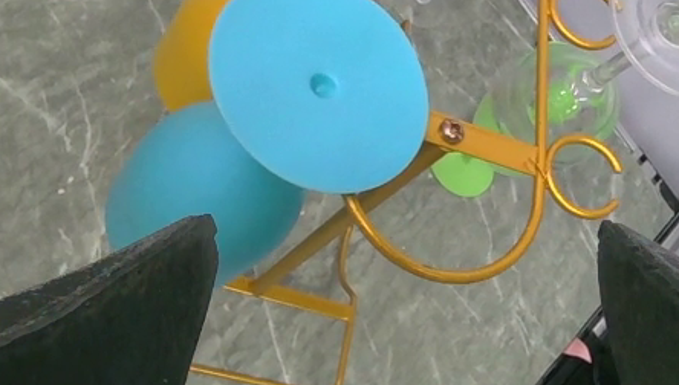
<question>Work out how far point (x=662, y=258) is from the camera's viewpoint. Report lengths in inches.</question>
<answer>4.3 in</answer>
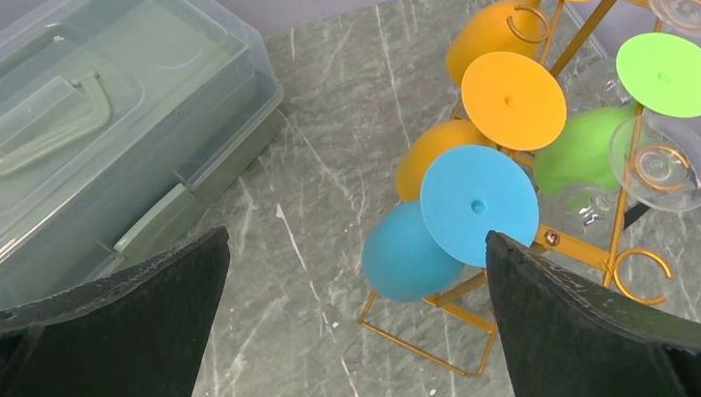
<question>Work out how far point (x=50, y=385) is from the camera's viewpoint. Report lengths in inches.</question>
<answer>2.8 in</answer>
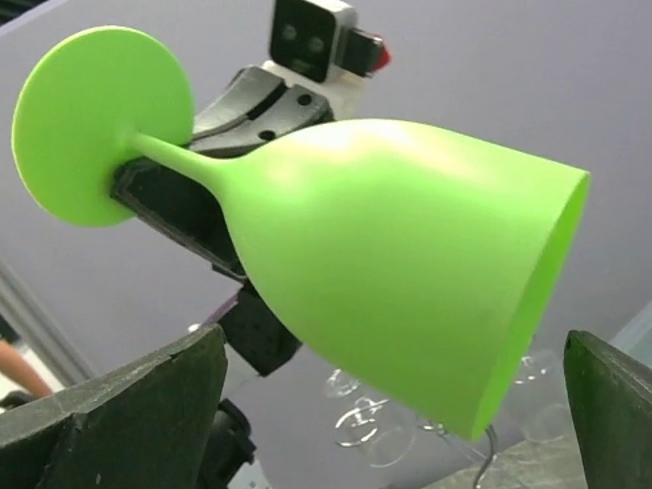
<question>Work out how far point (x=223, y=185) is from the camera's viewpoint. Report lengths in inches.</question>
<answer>7.4 in</answer>
